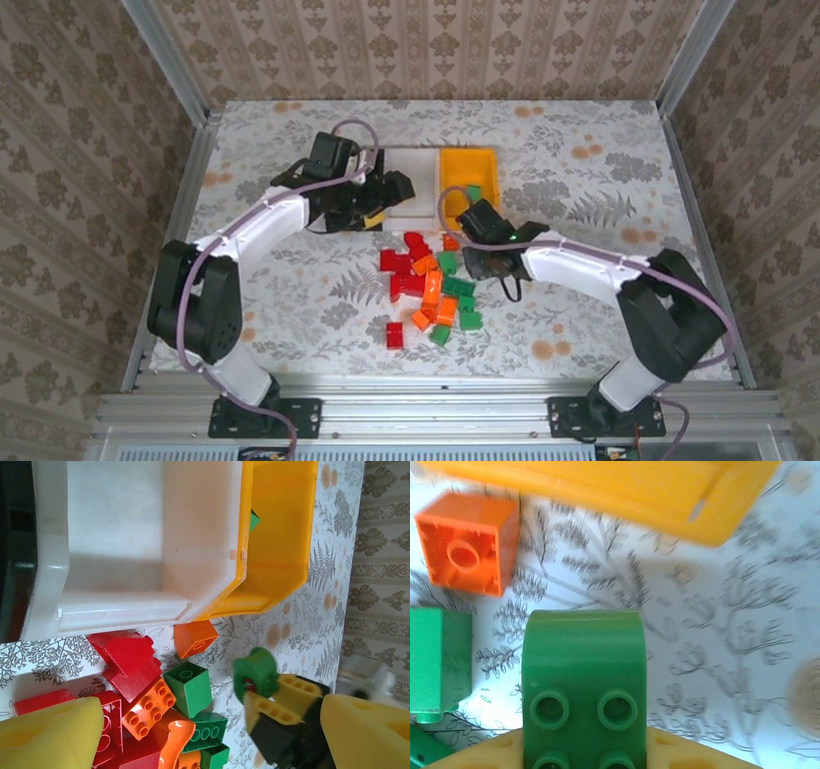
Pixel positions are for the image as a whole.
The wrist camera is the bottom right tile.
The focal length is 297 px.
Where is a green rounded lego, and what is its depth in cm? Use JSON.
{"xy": [584, 707], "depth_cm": 7.3}
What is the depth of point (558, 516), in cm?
13.9
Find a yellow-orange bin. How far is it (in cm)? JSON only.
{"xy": [593, 479], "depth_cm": 10.1}
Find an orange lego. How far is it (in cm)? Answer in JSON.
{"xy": [468, 551], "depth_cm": 12.1}
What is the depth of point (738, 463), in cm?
9.0
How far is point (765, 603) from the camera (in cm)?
13.9
